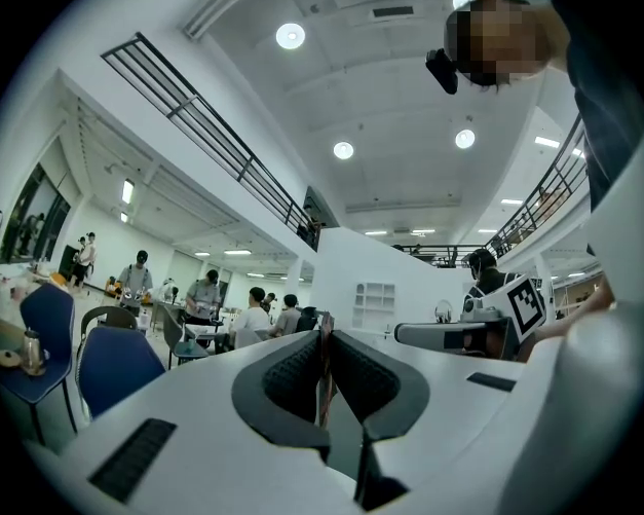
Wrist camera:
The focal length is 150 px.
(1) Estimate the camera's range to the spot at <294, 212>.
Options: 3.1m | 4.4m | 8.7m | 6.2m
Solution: 4.4m
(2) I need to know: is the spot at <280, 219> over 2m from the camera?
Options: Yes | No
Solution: Yes
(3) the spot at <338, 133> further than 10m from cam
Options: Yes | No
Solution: No
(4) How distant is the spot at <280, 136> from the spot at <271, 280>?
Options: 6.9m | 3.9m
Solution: 6.9m
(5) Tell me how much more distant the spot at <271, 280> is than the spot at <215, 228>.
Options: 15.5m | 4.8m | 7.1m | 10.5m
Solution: 4.8m
